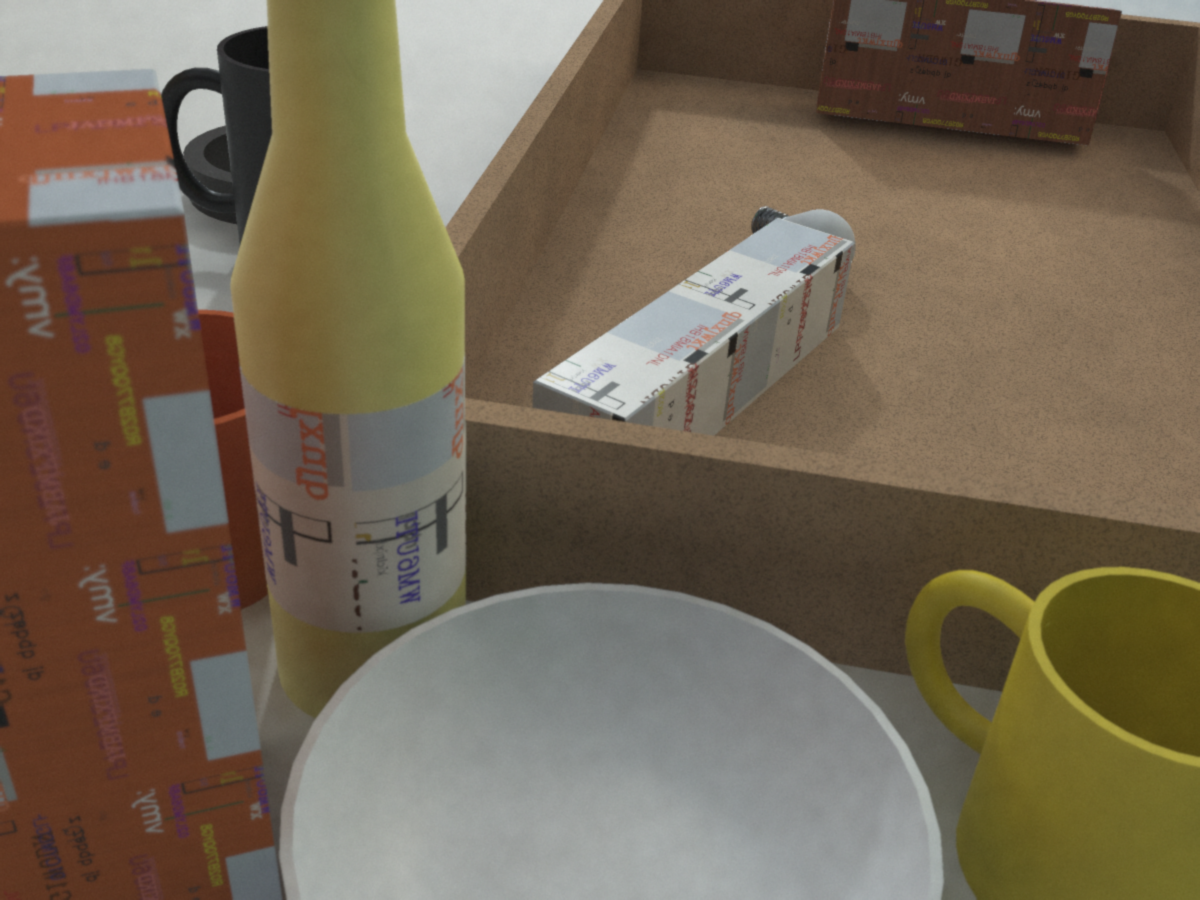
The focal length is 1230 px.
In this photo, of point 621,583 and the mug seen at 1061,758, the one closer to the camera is the mug seen at 1061,758.
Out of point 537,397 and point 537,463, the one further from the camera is point 537,397.
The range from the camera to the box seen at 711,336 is 49.0 cm.
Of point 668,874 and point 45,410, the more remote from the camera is point 668,874.
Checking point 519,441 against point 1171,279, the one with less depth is point 519,441.
